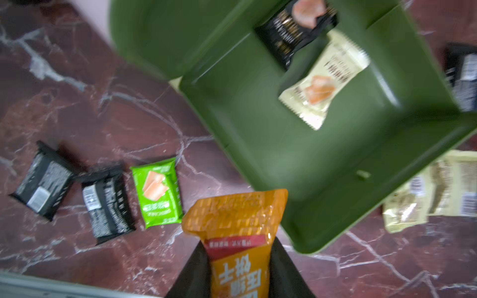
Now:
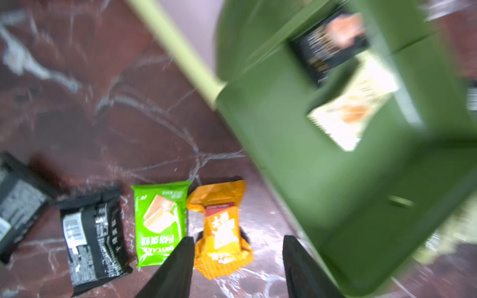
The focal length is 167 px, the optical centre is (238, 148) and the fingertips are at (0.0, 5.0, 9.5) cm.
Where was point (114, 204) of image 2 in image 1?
[118, 178]
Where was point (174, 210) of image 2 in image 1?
[165, 182]
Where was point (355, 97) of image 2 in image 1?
[321, 77]
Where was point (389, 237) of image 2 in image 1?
[343, 205]
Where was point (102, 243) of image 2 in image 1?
[111, 207]
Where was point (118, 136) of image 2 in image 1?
[117, 125]
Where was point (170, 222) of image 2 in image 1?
[163, 191]
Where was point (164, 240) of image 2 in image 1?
[161, 206]
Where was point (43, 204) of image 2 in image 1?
[69, 179]
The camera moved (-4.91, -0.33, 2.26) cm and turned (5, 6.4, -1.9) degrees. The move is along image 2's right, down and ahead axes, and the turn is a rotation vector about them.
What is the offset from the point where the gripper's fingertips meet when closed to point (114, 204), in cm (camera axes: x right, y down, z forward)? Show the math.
Match in image 1: (118, 178)
Lens distortion: small
With the camera's turn undone = (118, 178) rotated by (-5, -6.4, 1.9) degrees = (83, 192)
Disparity in x = 83 - 114 = -31 px
Pixels from centre = 83 - 238 = -155 px
Depth = (focal length * move right - pixels from centre * move ahead) / disparity = (167 * (-4.91) - (-155) * 2.26) / (-31) = (-819.97 - (-350.3)) / (-31) = -469.67 / (-31) = 15.2 cm
Right of the camera ~ -11.3 cm
Down from the camera ~ 4.8 cm
From the fingertips = (right, down, depth) - fingertips = (-11.3, 4.8, 15.2) - (0.0, 5.0, 9.5) = (-11.3, -0.2, 5.7) cm
Is that point where the fingertips would close? no
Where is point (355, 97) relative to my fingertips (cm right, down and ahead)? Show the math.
Match in image 1: (321, 77)
Lens distortion: small
With the camera's turn undone = (321, 77) rotated by (-5, -6.4, 1.9) degrees = (299, 99)
Disparity in x = 299 - 355 = -56 px
Pixels from centre = 299 - 238 = 61 px
Depth = (focal length * move right - pixels from centre * move ahead) / disparity = (167 * (-4.91) - 61 * 2.26) / (-56) = (-819.97 - 137.86) / (-56) = -957.83 / (-56) = 17.1 cm
Right of the camera ~ 12.0 cm
Down from the camera ~ -4.8 cm
From the fingertips = (right, down, depth) - fingertips = (12.0, -4.8, 17.1) - (0.0, 5.0, 9.5) = (12.0, -9.8, 7.6) cm
Is that point where the fingertips would close? no
